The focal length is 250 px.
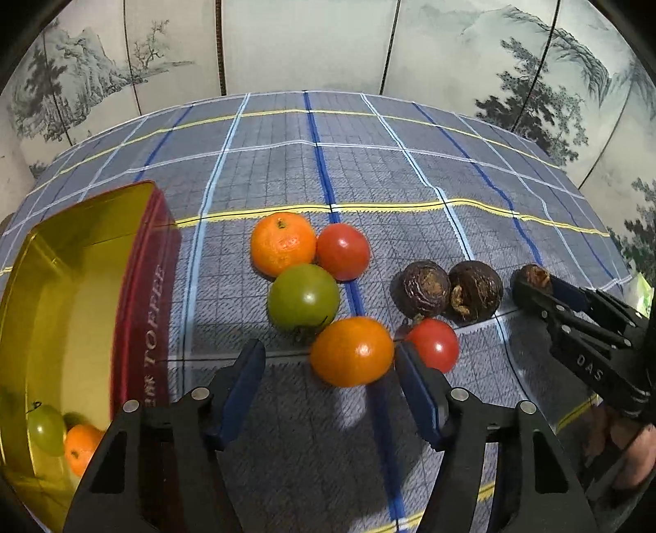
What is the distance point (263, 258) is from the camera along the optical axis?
0.447 feet

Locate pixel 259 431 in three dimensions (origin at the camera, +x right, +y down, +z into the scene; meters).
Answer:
(-0.035, 0.078, 0.106)

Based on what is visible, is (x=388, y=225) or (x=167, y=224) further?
(x=388, y=225)

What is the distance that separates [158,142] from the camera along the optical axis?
250 millimetres

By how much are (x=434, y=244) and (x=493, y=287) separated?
7.0cm

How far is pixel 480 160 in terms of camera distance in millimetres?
285

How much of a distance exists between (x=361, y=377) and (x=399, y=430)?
4.3cm

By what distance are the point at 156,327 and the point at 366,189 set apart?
0.190 metres

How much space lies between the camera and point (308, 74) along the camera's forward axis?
570mm

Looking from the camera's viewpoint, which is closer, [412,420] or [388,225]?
[412,420]

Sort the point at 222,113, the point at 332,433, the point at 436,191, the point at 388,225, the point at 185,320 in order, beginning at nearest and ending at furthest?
the point at 332,433 < the point at 185,320 < the point at 388,225 < the point at 436,191 < the point at 222,113

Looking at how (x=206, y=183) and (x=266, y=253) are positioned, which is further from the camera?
(x=206, y=183)

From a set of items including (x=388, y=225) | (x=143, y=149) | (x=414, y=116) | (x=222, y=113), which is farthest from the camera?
(x=414, y=116)

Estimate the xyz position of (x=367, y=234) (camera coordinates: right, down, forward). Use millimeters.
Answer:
(29, -31, 180)

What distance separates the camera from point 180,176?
20.7cm

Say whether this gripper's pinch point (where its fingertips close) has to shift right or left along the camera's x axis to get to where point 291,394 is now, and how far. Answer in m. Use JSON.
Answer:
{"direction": "left", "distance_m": 0.019}

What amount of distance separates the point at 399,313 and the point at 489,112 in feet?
2.883

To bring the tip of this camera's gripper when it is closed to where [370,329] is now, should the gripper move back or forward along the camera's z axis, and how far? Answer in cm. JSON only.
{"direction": "back", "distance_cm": 2.1}

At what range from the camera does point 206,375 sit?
11.8 centimetres

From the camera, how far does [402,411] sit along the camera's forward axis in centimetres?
11.7

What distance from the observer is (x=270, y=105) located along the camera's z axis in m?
0.314

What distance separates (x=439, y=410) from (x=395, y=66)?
0.855 meters

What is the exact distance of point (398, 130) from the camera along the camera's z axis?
0.962 ft

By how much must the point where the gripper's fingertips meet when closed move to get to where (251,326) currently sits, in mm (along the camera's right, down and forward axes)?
(-43, -7, 6)

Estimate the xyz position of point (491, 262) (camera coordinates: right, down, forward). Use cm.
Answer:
(13.6, -1.2, 17.9)

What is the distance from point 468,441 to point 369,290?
0.370ft

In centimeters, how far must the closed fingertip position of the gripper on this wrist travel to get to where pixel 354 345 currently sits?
2.8
